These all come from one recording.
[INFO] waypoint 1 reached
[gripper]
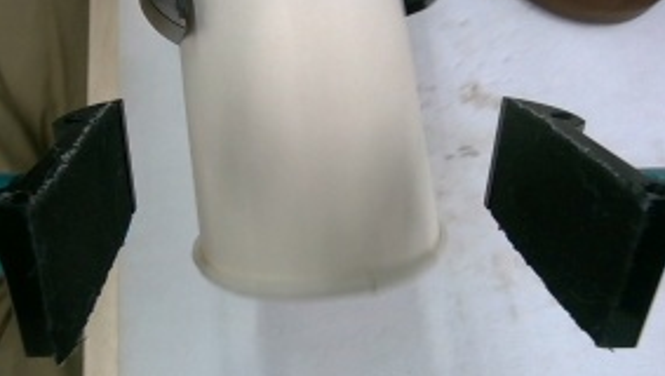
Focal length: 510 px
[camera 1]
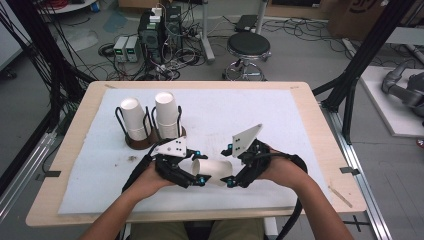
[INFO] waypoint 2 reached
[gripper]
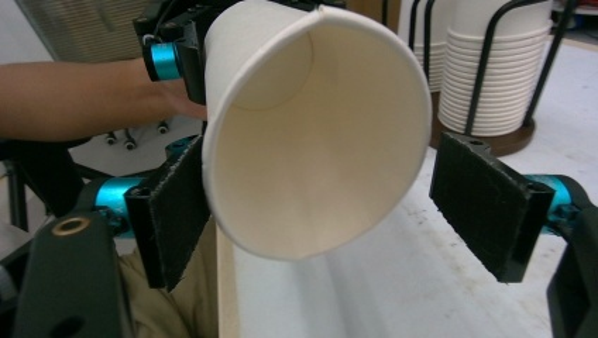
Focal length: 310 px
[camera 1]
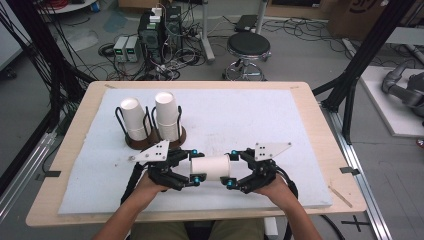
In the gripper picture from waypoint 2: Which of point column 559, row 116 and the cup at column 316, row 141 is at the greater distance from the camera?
point column 559, row 116
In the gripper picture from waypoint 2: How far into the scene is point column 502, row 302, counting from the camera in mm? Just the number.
176
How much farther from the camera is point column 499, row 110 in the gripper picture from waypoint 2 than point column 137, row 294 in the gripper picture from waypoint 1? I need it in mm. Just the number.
63
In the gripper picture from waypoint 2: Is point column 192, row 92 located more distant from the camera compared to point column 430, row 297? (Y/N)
N.
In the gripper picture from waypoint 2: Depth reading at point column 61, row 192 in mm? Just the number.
401
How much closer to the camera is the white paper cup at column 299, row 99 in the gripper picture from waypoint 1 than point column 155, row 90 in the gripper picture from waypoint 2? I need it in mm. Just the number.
164
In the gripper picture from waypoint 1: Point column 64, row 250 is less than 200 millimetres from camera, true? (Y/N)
Y.
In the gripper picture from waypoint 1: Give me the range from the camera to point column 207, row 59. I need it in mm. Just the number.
114
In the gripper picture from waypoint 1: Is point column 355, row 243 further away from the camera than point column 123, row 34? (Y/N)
N.
